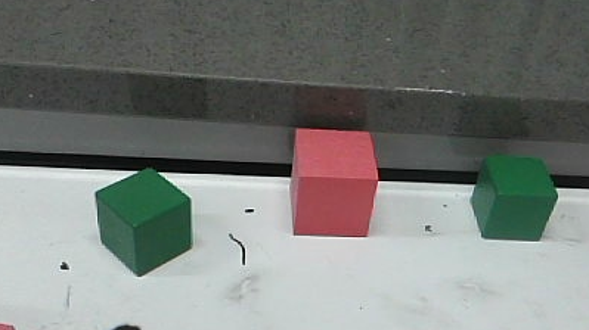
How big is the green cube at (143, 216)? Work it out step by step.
True size ≈ 6.6 cm
Endpoints: (125, 178), (166, 262)
Size in the image = √((166 − 125)² + (262 − 178)²) = 93 px
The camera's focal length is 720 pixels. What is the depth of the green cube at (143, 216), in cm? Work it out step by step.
Depth = focal length × true size / size in the image = 720 × 6.6 / 93 = 51.1 cm
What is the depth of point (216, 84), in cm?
55.2
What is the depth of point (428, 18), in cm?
65.6
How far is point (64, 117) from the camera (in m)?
0.570
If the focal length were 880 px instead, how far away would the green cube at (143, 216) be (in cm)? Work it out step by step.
Depth = focal length × true size / size in the image = 880 × 6.6 / 93 = 62.5 cm
